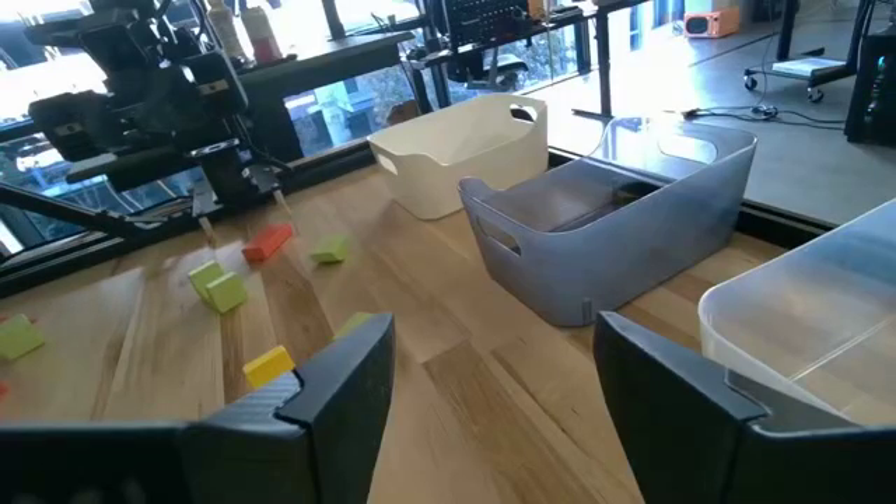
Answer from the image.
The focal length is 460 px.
The remaining forward travel before the fingers are even with the light green block at (228, 296) is 296 millimetres.
From the end effector fingertips to the light green cube at (331, 251) it is 381 millimetres.
The left/right gap between the gripper fingers and the light green block at (228, 296) measures 230 millimetres to the left.
